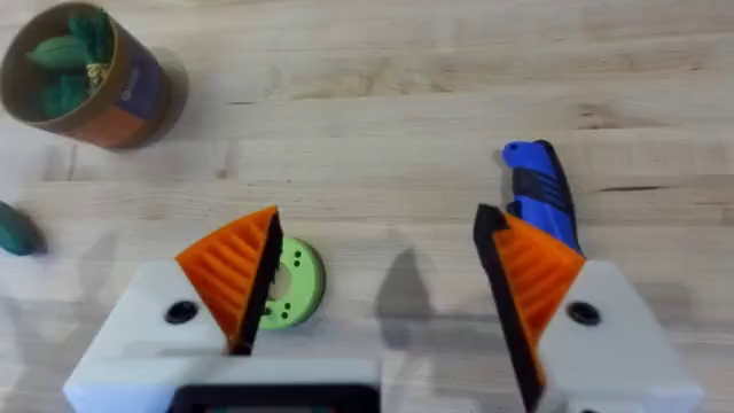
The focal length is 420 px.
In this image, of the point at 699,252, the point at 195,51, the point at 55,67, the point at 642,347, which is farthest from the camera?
the point at 195,51

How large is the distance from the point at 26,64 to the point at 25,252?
0.665ft

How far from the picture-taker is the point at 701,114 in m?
0.376

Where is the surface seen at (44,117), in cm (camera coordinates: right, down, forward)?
(-34.6, -8.7, 44.1)

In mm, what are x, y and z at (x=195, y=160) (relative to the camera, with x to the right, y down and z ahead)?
(-197, -45, 470)

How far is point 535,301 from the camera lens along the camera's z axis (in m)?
0.128

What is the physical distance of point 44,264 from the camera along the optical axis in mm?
476

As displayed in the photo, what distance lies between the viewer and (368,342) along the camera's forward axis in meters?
0.386

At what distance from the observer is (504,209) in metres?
0.389

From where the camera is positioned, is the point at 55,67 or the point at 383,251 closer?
the point at 383,251

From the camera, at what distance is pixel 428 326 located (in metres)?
0.379

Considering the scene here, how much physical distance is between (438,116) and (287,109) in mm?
166

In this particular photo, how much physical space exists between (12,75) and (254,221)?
44.4 cm

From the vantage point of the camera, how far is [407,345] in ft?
1.243

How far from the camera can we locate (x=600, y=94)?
0.398 meters

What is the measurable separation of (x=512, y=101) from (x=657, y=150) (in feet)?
0.444

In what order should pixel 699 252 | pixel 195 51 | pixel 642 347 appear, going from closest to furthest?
pixel 642 347 < pixel 699 252 < pixel 195 51

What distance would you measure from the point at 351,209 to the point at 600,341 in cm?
32.4

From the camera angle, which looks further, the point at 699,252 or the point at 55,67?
the point at 55,67

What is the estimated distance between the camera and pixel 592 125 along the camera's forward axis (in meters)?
0.393

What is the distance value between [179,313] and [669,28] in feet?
1.583

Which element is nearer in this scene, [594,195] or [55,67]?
[594,195]

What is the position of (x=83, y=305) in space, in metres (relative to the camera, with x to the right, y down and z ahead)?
(-0.313, 0.114, 0.453)
